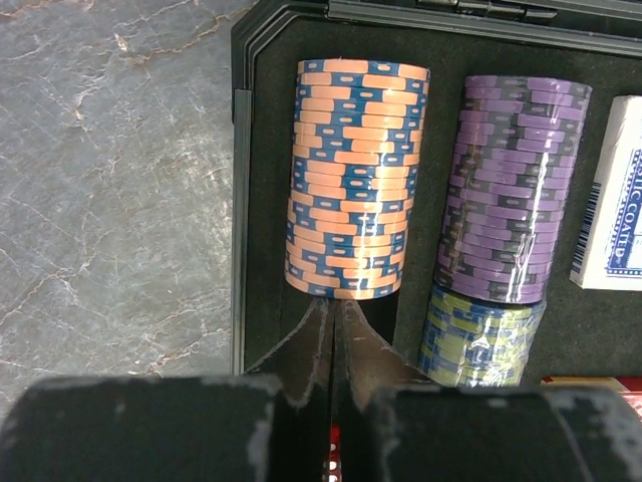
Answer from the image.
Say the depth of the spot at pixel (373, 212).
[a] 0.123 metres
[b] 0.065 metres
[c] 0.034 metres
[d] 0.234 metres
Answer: a
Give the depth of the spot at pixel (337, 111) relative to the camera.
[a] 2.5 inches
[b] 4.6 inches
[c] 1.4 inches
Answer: b
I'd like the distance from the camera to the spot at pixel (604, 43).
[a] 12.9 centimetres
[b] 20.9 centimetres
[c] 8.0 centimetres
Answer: a
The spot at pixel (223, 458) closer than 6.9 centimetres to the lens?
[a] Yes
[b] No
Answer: a
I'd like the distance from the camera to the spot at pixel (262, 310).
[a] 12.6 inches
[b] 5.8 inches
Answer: b
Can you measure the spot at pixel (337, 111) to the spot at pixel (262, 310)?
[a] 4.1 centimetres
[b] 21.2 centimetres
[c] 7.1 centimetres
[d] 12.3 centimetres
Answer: c
